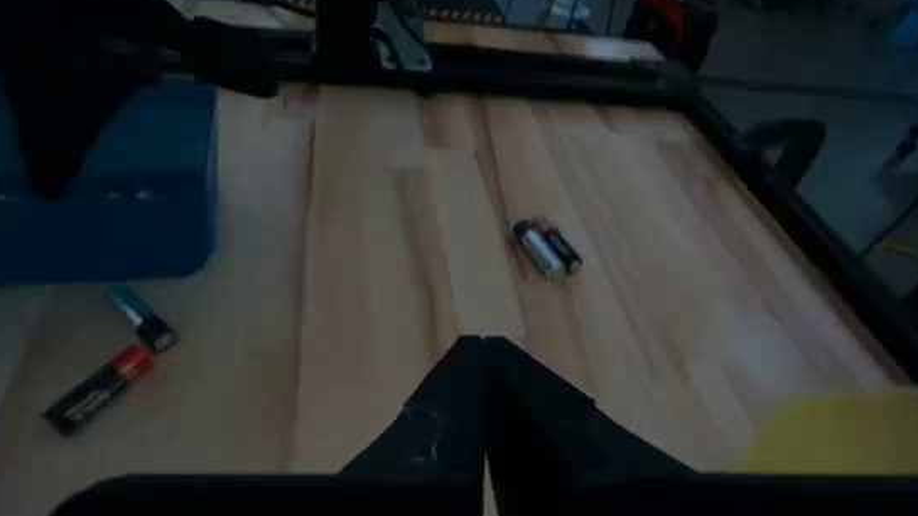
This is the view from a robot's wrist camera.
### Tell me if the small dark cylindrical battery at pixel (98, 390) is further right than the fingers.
No

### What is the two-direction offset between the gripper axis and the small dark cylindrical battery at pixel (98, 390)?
Left by 16.8 centimetres and down by 9.0 centimetres

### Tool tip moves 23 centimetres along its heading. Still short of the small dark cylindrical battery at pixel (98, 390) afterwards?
No

